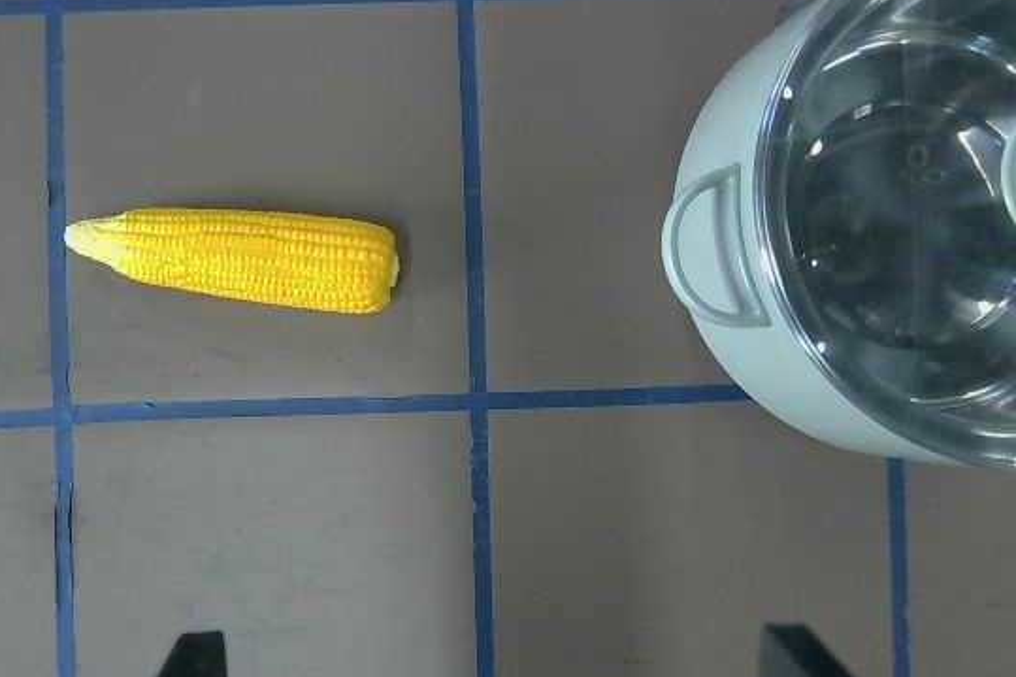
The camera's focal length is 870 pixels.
To set a sponge in the opposite half of the image from the corn, should the robot put it in the left or right half?
Right
Imagine looking back at the camera from the far side of the scene. Would the lid be on your left or right compared to the corn?
Left
With y measured upward from the image's bottom edge, is the y of the corn greater than the y of the lid?
No
Suppose the image is mirrored top-to-bottom; is the lid then positioned higher in it than the corn?
No
